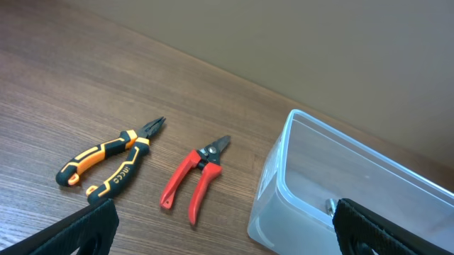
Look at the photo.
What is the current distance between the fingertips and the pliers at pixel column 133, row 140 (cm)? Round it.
23 cm
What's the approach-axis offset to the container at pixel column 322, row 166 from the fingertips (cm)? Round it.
23 cm
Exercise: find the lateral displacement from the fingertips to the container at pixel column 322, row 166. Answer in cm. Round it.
15 cm to the right
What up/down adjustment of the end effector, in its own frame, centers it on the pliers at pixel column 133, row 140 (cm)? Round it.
7 cm down
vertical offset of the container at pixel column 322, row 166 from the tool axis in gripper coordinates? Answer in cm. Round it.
15 cm down
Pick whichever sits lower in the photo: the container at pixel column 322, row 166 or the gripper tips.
the gripper tips
